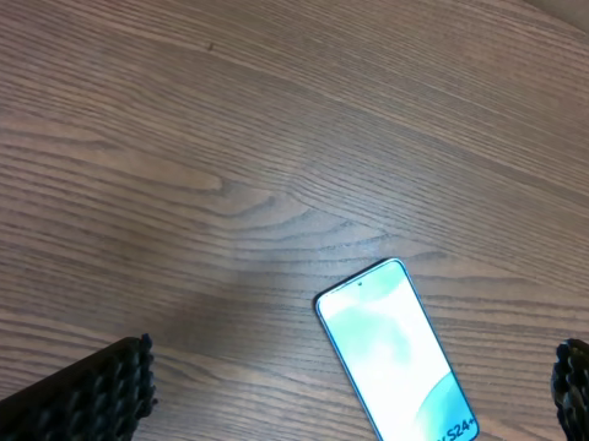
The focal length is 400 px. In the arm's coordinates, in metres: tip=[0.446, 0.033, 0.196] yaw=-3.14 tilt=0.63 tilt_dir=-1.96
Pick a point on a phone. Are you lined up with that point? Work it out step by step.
Phone: pixel (371, 312)
Going straight down, the gripper lands at: (265, 299)
Error right in the picture ≈ 0.077 m
Error up in the picture ≈ -0.010 m
Picture right, in the arm's axes = (cos(yaw), sin(yaw)) = (cos(-3.14), sin(-3.14)) = (-1.000, -0.002)
Picture up, in the arm's axes = (-sin(yaw), cos(yaw)) = (0.002, -1.000)
Move = error right * picture right + error up * picture up = 0.077 * (-1.000, -0.002) + (-0.010) * (0.002, -1.000) = (-0.077, 0.010) m
New position = tip + move = (0.446, 0.033) + (-0.077, 0.010) = (0.369, 0.043) m
Distance to move = sqrt((-0.077)^2 + 0.010^2) = 0.078 m
Lined up (within 0.02 m)? 0.078 >= 0.02, so no
